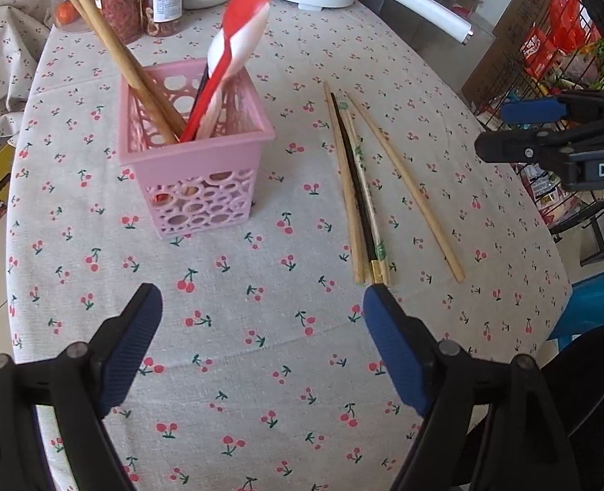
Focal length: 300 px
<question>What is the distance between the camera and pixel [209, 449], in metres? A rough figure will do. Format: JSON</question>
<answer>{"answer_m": 0.16}</answer>
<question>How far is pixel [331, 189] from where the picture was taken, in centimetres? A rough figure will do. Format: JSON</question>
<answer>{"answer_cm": 26}</answer>
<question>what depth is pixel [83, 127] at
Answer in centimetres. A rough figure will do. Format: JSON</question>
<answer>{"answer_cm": 21}</answer>
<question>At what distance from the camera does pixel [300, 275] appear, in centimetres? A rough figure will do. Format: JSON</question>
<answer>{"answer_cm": 22}</answer>
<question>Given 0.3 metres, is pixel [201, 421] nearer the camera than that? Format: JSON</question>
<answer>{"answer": true}</answer>
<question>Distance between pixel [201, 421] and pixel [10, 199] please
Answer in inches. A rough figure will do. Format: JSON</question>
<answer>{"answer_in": 10}</answer>
